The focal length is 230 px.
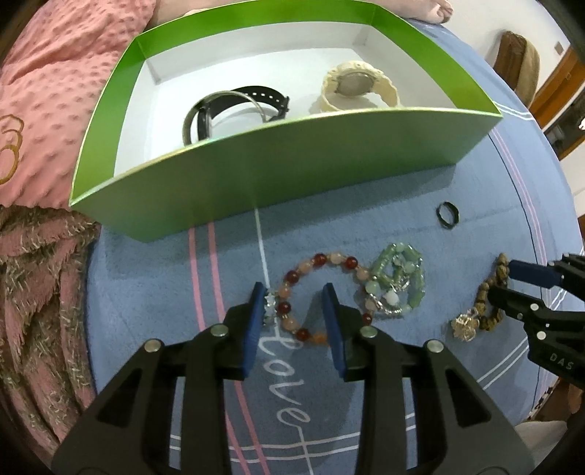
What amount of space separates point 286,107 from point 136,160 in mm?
124

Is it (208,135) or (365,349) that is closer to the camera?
(365,349)

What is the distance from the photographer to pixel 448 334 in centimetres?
12.1

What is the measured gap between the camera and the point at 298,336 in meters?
0.121

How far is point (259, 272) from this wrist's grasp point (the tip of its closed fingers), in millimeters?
23

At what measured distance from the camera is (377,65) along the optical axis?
0.645ft

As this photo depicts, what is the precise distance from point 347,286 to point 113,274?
0.551ft

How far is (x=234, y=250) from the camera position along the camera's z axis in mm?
137

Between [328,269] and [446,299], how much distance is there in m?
0.092

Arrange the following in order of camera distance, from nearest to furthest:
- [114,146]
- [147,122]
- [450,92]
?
[114,146] → [450,92] → [147,122]

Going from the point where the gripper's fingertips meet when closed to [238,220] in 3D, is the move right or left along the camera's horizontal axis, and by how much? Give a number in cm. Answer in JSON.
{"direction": "left", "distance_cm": 3.4}

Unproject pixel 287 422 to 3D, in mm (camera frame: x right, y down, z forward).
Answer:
(-3, 121, 105)

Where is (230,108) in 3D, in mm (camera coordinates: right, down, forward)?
(-53, -108, 169)

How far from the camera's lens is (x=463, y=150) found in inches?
5.40

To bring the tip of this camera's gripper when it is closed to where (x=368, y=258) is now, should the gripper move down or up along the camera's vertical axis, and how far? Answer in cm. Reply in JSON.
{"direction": "up", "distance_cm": 1.9}

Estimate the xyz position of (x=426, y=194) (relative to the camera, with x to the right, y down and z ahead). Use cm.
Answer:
(10.6, -3.0, 15.2)

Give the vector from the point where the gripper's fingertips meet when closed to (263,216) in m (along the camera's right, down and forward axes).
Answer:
(-0.019, -0.045, 0.013)

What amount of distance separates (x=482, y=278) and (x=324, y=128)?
0.172 m

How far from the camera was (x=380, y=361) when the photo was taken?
0.060 meters

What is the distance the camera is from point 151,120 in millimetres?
165

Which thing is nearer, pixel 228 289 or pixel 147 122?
pixel 228 289

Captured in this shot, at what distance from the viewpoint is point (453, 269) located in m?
0.135

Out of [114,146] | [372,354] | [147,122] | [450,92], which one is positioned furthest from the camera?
[147,122]

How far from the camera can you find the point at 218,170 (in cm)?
9.1

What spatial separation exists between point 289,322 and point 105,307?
5.57 inches

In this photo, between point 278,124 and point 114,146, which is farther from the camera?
point 114,146

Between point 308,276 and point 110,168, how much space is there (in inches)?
5.69
